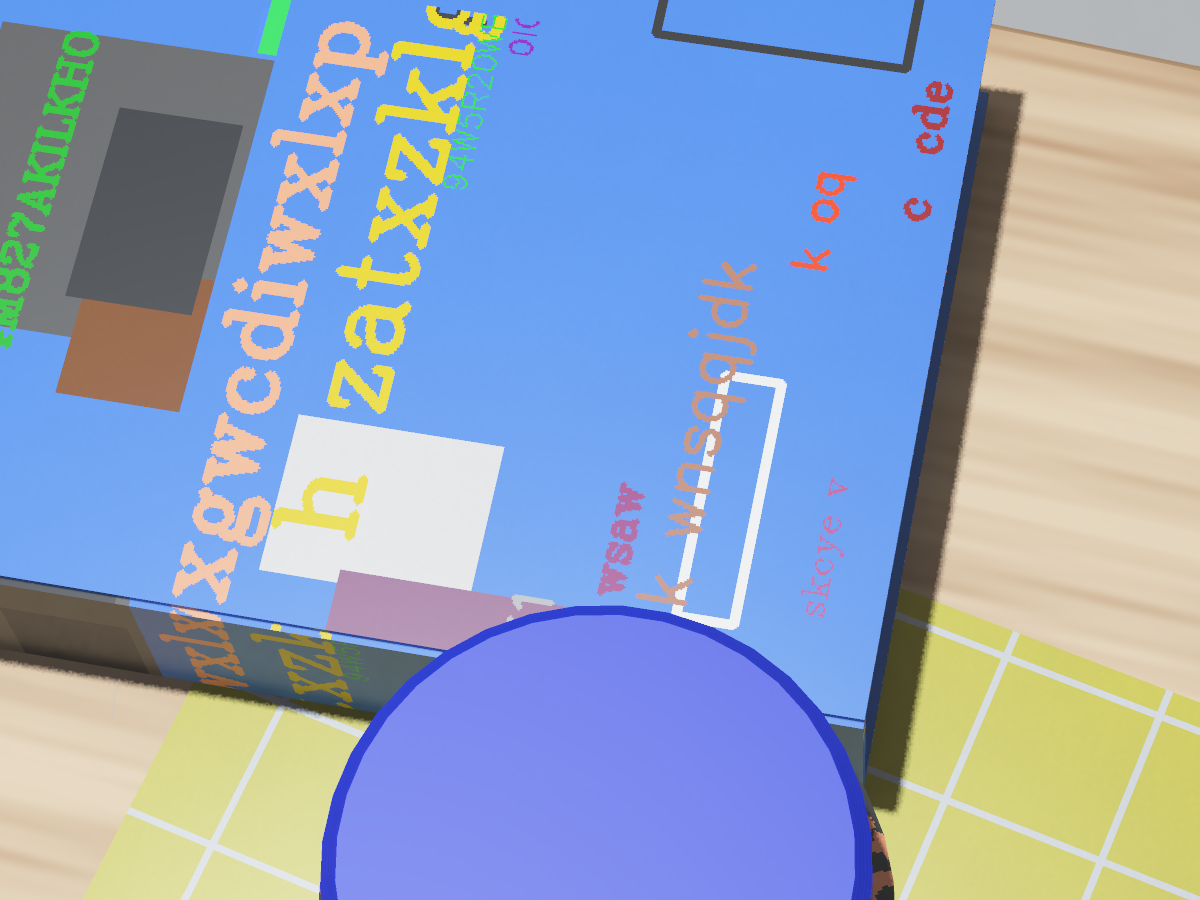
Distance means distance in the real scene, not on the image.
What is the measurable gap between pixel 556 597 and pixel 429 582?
0.060ft

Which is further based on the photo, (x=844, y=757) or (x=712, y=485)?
(x=712, y=485)

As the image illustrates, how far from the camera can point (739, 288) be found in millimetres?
530

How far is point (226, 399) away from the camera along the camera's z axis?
0.528 metres

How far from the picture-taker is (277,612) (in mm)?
514

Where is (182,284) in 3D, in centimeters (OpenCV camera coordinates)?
(-6.2, -2.5, 53.7)

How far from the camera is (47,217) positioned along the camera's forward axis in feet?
1.780

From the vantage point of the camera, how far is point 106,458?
0.526m

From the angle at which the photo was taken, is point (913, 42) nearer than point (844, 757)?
No

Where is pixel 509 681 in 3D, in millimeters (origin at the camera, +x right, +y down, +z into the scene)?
(-11, 27, 420)

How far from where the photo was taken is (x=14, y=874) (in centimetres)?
53.2

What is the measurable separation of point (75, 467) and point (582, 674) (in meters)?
0.131

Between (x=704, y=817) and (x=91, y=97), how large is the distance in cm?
19.1

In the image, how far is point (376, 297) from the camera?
0.534 metres

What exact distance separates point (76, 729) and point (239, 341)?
0.064 meters

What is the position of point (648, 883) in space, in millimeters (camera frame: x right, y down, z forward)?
(5, 49, 409)

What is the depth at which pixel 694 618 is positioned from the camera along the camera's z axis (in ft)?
1.672

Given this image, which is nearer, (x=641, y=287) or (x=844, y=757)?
(x=844, y=757)

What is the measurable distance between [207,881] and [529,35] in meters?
0.136

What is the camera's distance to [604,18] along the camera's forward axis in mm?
551

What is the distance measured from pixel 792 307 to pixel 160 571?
0.099 metres
